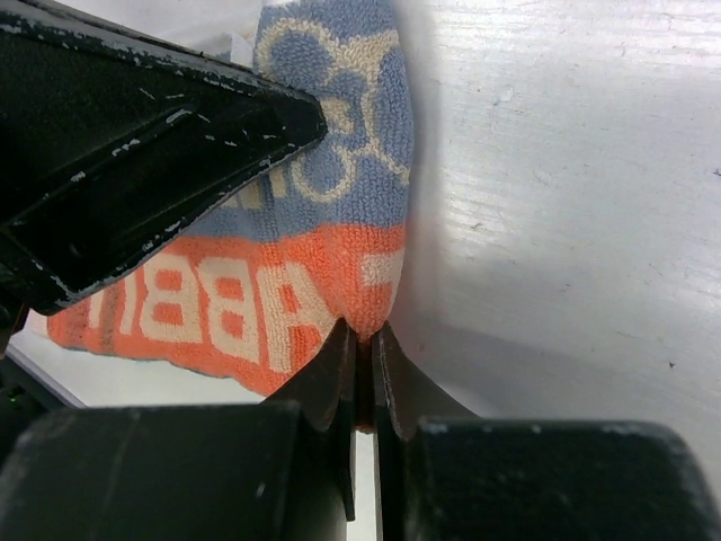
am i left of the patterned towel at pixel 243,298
No
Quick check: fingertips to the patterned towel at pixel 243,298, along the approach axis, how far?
1.9 centimeters
